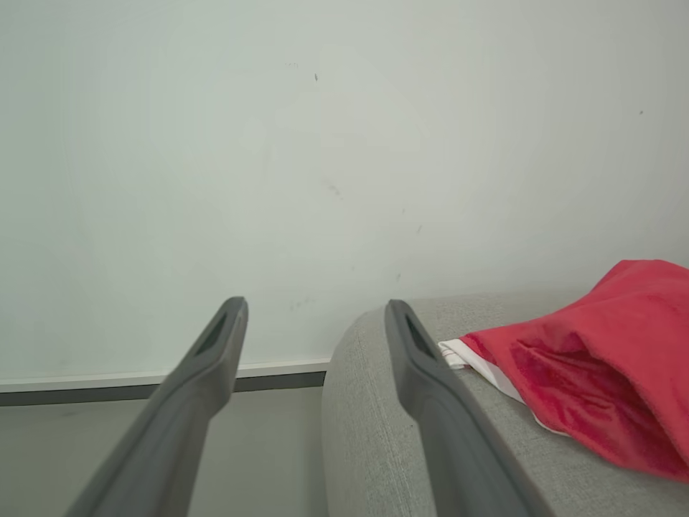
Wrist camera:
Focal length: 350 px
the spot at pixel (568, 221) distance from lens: 687 millimeters.
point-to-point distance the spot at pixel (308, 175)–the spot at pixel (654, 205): 667 millimeters.
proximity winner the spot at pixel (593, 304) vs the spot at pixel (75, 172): The spot at pixel (593, 304).
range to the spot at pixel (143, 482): 52 millimeters.
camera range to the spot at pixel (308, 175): 583 millimeters.
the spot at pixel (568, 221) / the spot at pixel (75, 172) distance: 862 millimeters.
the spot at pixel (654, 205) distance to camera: 698 millimeters.
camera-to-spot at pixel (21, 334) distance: 611 millimeters.
